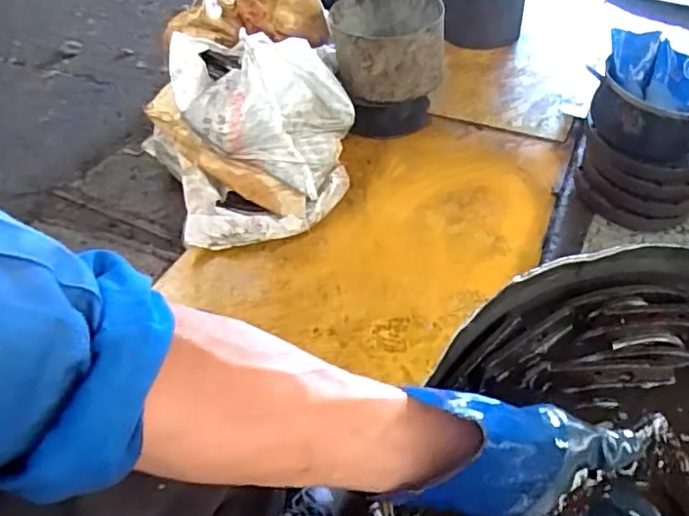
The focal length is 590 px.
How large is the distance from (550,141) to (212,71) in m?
0.822

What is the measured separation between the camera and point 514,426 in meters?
0.415

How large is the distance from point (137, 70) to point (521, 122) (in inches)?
43.52

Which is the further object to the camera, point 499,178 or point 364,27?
point 364,27

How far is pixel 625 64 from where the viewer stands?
42.27 inches

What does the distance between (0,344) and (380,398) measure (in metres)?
0.229

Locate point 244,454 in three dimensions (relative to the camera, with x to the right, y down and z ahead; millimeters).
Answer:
(-58, 117, 387)

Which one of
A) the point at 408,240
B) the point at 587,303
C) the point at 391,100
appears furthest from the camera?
the point at 391,100

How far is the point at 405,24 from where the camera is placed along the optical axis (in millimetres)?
1429

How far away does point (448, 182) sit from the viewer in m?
1.378

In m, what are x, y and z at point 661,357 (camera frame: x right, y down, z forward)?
(0.327, 0.101, 0.588)

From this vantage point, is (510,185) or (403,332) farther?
(510,185)

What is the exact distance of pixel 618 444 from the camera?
456 millimetres

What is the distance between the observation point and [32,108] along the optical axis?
1.598 metres

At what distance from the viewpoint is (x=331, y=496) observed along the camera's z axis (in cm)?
84.9

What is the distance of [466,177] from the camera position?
1.386 meters

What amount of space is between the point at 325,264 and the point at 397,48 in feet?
1.719

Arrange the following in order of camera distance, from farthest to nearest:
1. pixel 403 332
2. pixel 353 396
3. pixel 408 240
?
pixel 408 240 → pixel 403 332 → pixel 353 396

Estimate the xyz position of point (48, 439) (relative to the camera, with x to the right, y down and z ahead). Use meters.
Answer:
(-0.145, 0.088, 0.326)

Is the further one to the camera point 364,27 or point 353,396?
point 364,27

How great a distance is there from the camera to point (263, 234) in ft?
4.073

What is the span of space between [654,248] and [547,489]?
33.4 cm

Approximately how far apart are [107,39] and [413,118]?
3.260 feet
